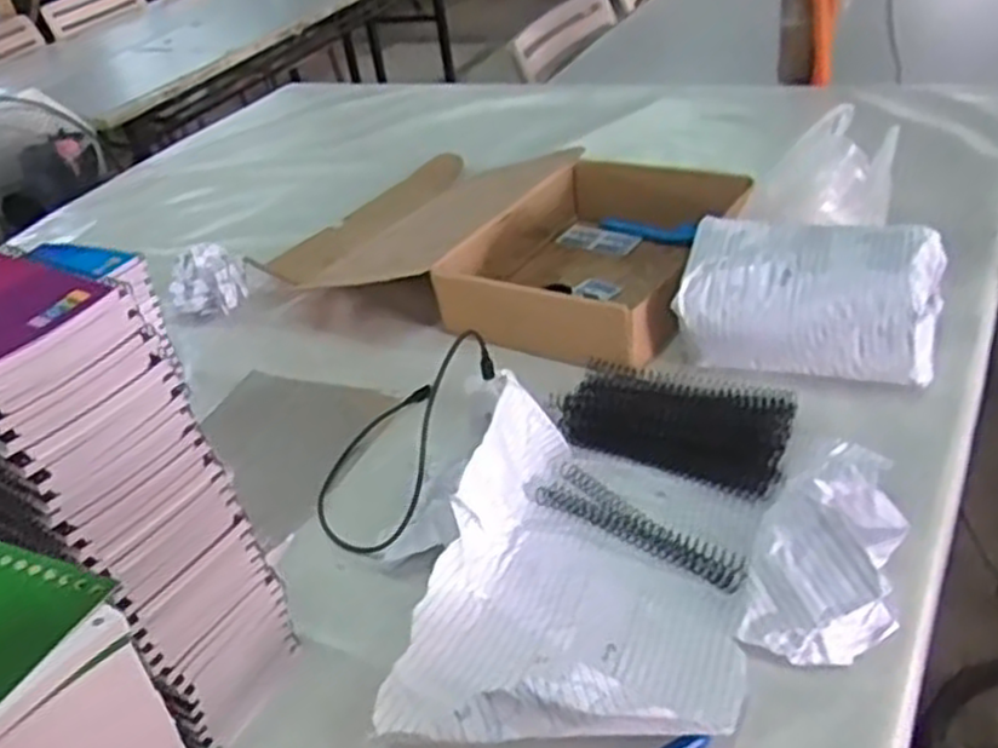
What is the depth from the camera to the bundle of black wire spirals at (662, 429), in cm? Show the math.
Edges: (556, 405), (787, 443)
Real size across the line of sight ≈ 18.4 cm
Size in pixels = √((787 - 556)² + (443 - 405)²) = 234 px
Focal length ≈ 920 px
Depth = focal length · real size / size in pixels = 920 · 18.4 / 234 = 72.3 cm
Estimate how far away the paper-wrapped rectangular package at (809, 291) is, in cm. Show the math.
Edges: (678, 286), (942, 310)
Real size across the line of sight ≈ 21.9 cm
Size in pixels = √((942 - 678)² + (310 - 286)²) = 265 px
Depth = focal length · real size / size in pixels = 920 · 21.9 / 265 = 76.0 cm
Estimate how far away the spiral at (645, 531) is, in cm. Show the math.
Edges: (535, 484), (742, 582)
Real size across the line of sight ≈ 16.3 cm
Size in pixels = √((742 - 535)² + (582 - 484)²) = 229 px
Depth = focal length · real size / size in pixels = 920 · 16.3 / 229 = 65.5 cm
